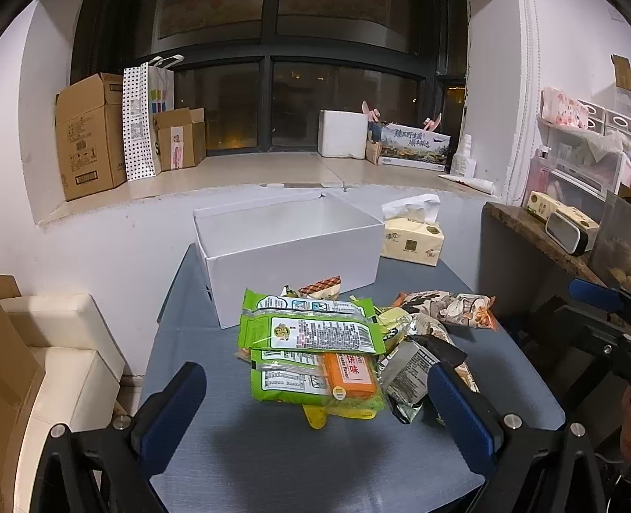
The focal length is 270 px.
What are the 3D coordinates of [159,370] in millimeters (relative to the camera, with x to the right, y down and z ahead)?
(-211, 147, 293)

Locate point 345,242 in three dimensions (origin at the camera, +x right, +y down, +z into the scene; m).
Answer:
(0.045, -0.022, 0.407)

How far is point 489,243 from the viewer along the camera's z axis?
0.799m

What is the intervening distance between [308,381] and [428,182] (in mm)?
701

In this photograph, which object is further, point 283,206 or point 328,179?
point 328,179

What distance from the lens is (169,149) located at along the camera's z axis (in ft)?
2.516

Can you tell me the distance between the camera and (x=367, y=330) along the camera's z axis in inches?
11.16

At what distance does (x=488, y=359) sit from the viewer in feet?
1.083

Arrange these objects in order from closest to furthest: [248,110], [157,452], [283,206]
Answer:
[157,452], [283,206], [248,110]

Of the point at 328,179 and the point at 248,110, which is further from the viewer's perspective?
the point at 248,110

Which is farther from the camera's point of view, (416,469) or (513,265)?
(513,265)

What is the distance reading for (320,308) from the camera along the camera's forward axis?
0.962ft

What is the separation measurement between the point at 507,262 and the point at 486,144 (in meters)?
0.460

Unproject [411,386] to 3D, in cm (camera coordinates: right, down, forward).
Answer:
(10.5, 13.9, 25.6)

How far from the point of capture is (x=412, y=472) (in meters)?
0.198

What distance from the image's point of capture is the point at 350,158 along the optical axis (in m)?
0.972

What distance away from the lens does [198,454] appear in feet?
0.671

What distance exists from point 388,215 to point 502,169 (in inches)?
20.75

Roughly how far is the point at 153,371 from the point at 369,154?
92.2 centimetres

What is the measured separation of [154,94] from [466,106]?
1114mm

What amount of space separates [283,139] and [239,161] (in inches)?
11.82

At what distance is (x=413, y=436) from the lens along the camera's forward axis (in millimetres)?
236

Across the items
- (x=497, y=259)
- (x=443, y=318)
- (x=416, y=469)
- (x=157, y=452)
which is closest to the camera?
(x=157, y=452)
